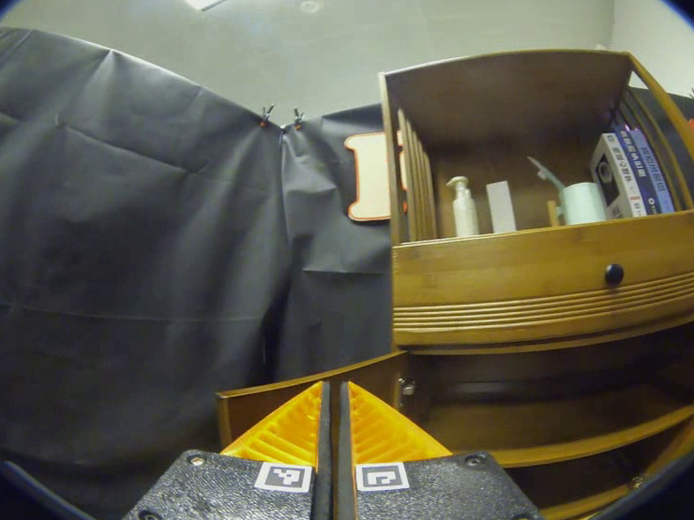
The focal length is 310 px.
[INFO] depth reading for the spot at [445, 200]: 717 millimetres
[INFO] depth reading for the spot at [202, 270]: 694 millimetres
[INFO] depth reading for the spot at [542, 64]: 382 millimetres
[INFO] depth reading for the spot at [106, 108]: 472 millimetres
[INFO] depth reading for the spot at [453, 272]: 353 millimetres
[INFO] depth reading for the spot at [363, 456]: 80 millimetres
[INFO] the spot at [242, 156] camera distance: 879 millimetres
